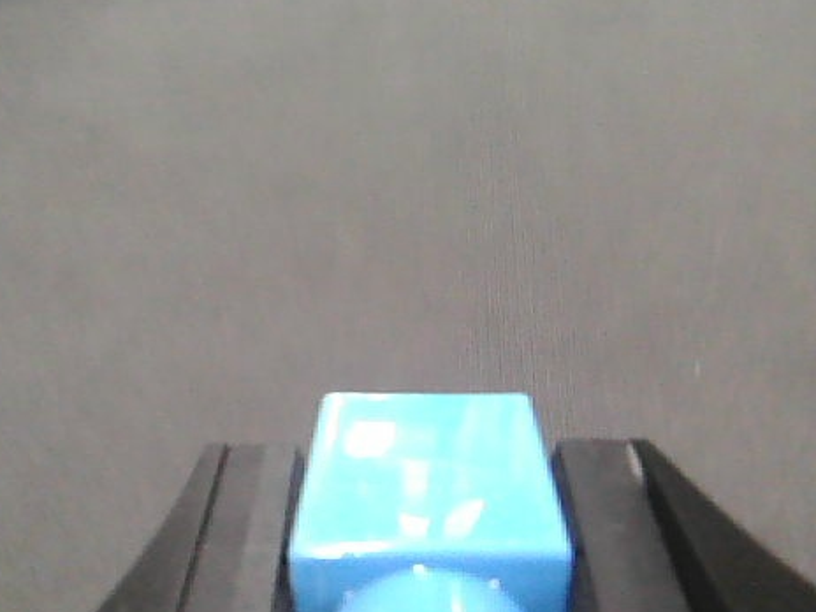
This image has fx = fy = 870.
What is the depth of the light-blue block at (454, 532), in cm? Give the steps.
Physical size ~ 3.1 cm
Edge pixels: (295, 517), (568, 544)
Apparent size = sqrt((568 - 295)**2 + (544 - 517)**2) = 274 px
Distance from the camera = focal length * physical size / apparent size = 870 * 3.1 / 274 = 9.8 cm
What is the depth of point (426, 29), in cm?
61.4
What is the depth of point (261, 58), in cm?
60.4
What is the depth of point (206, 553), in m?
0.095
